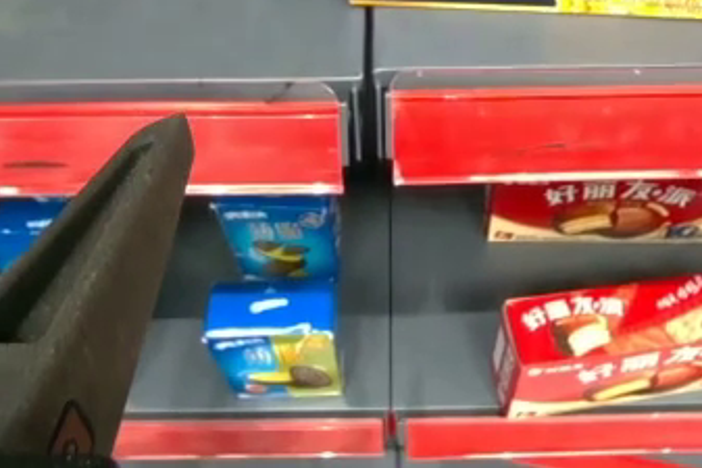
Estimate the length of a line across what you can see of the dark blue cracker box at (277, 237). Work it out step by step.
Actual size ≈ 9.8 cm
Opposite edges: (228, 239), (337, 236)
Size in pixels = sqrt((337 - 228)^2 + (239 - 236)^2) = 109 px
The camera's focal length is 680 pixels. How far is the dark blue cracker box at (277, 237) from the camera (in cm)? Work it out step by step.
Distance from the camera = focal length * actual size / size in pixels = 680 * 9.8 / 109 = 61.1 cm
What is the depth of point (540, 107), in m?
0.268
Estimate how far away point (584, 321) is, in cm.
52.9
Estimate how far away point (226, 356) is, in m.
0.529
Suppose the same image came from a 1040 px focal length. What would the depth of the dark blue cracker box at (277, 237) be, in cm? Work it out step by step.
Distance from the camera = focal length * actual size / size in pixels = 1040 * 9.8 / 109 = 93.5 cm
